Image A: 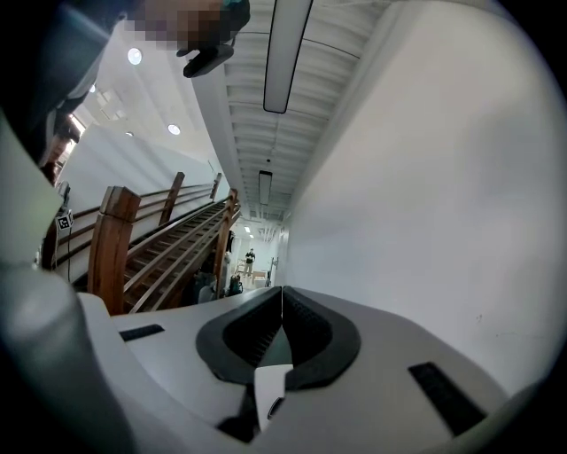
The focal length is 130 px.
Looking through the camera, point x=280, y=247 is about 3.03m away.
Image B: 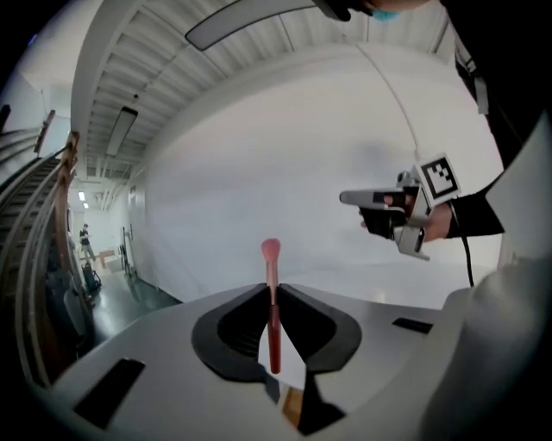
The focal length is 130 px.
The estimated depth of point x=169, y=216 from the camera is 1.19m.
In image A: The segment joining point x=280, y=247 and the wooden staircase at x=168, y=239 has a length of 2.16m.
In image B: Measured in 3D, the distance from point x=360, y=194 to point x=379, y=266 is 0.62m.
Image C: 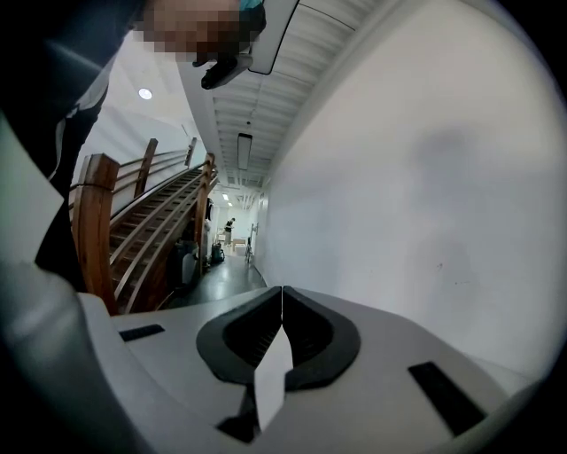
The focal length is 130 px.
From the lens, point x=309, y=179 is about 1.02m away.
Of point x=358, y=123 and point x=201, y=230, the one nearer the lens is point x=358, y=123.
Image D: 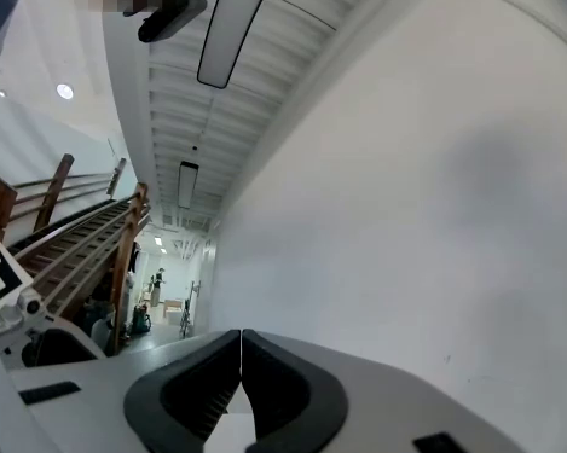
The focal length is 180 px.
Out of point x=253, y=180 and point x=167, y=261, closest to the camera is point x=253, y=180.
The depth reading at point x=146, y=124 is 1.29m.
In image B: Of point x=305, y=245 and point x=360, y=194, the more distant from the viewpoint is point x=305, y=245.
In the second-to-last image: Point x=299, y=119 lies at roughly 1.32m from the camera.
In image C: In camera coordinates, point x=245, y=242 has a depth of 3.88m.
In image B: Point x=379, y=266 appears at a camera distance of 0.55m.
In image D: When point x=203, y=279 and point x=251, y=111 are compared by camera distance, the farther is point x=203, y=279.
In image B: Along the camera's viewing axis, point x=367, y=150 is 0.55m out.
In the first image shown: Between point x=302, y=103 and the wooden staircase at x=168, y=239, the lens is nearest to point x=302, y=103.
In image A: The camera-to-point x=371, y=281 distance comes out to 0.49m.
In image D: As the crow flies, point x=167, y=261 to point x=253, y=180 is 3.06m.
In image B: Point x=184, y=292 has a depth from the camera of 1.20m.
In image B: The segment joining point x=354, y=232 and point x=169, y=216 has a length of 1.66m.
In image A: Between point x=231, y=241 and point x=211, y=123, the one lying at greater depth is point x=231, y=241.
